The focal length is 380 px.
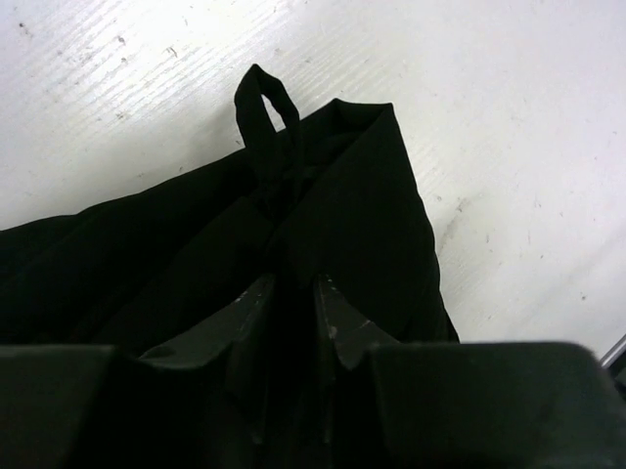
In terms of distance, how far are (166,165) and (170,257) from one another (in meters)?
0.040

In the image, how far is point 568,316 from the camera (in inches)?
12.12

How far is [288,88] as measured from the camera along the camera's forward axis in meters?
0.176

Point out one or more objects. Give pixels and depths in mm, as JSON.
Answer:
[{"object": "trousers", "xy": [362, 205], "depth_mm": 175}]

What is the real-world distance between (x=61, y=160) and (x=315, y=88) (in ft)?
0.371

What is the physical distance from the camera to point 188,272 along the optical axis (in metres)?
0.164

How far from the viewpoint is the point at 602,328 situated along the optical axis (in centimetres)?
33.2

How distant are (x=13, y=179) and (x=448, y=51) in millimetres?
211

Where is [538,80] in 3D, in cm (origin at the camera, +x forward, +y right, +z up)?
(23.2, 13.7, 9.8)

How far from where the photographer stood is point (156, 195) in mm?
158

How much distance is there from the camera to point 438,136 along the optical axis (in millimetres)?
215

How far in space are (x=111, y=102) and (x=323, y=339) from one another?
0.131 metres

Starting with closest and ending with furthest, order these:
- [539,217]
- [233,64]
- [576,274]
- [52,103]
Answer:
[52,103]
[233,64]
[539,217]
[576,274]

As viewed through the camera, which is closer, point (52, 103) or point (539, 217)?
point (52, 103)

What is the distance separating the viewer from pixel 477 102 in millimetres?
218

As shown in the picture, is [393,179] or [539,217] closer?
[393,179]

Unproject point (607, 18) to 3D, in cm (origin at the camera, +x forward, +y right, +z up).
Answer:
(23.9, 18.4, 14.0)

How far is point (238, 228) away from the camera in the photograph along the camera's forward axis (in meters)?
0.165
